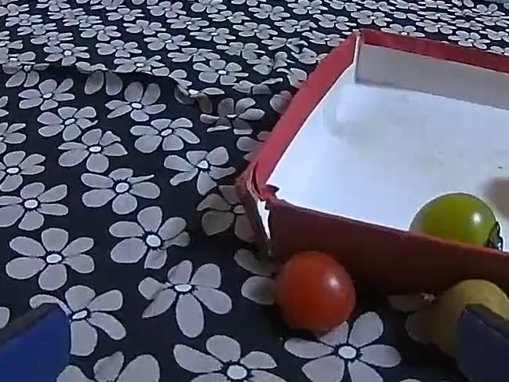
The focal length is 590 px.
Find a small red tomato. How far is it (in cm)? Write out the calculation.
Location: (314, 288)
Edges: (298, 253), (330, 329)
Size in the image = √((330 − 298)² + (329 − 253)²) = 82 px
Physical size ≈ 2.8 cm
Distance = focal length × physical size ÷ size in the image = 590 × 2.8 ÷ 82 = 20.1 cm
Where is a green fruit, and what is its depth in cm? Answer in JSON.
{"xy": [458, 216], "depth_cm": 20.1}
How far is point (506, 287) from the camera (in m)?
0.185
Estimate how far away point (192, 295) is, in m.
0.199
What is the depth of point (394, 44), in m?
0.352
